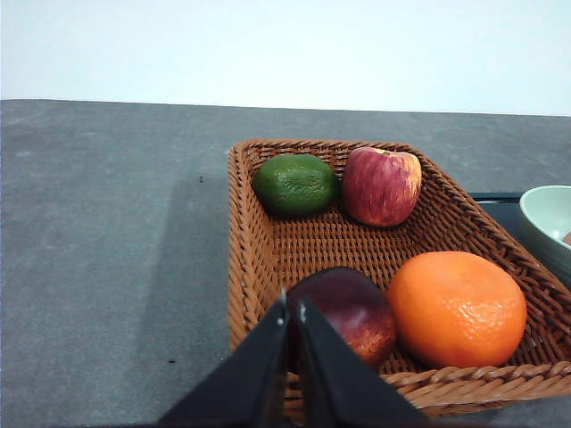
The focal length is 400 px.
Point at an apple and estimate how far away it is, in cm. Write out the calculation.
Position in the image: (383, 185)
Opposite edges: (342, 182), (419, 194)
Span in the image = √((419 − 342)² + (194 − 182)²) = 78 px
Physical span ≈ 6.8 cm
Depth = focal length × physical span / span in the image = 400 × 6.8 / 78 = 34.9 cm
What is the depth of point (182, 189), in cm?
44.1
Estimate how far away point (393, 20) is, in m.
0.685
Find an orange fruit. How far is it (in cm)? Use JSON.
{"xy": [457, 308], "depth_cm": 21.7}
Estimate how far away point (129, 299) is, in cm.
29.6
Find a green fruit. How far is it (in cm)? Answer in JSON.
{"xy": [294, 185], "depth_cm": 35.5}
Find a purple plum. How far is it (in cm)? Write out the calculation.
Position in the image: (352, 308)
Opposite edges: (305, 277), (395, 340)
Span in the image = √((395 − 305)² + (340 − 277)²) = 110 px
Physical span ≈ 5.9 cm
Depth = focal length × physical span / span in the image = 400 × 5.9 / 110 = 21.5 cm
